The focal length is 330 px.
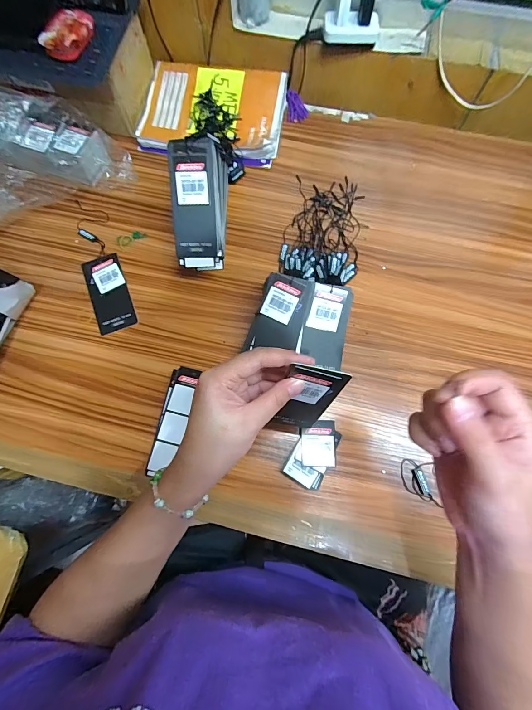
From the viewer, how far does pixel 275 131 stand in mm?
488

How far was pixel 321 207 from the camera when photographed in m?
0.465

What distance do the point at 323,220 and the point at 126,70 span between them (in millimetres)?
330

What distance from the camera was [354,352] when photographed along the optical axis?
1.348 feet

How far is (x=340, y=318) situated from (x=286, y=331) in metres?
0.065

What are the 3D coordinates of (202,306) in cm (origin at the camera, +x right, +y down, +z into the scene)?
(-8.3, -6.4, 43.6)

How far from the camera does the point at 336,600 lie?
345 mm

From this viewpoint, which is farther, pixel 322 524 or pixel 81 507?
pixel 81 507

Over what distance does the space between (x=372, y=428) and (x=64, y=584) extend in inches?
13.12

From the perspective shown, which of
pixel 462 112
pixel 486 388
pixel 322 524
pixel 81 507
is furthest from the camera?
pixel 81 507

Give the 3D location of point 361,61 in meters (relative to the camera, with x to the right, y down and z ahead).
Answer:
(0.137, -0.418, 0.471)

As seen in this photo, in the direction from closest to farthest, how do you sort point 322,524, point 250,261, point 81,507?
point 322,524
point 250,261
point 81,507

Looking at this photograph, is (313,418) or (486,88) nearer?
(313,418)

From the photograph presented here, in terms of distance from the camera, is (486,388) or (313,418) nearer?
(486,388)

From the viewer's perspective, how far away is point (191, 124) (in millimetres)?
493

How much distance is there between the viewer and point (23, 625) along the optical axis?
0.270 m

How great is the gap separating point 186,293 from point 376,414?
0.934 ft

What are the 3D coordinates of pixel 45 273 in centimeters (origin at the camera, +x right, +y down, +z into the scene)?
(-31.0, -11.5, 46.6)

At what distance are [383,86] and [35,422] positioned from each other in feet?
2.184

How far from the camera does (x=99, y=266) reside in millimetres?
444

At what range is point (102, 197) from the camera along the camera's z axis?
1.565 feet

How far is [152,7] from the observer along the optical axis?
450 millimetres

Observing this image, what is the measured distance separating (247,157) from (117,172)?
0.187 meters
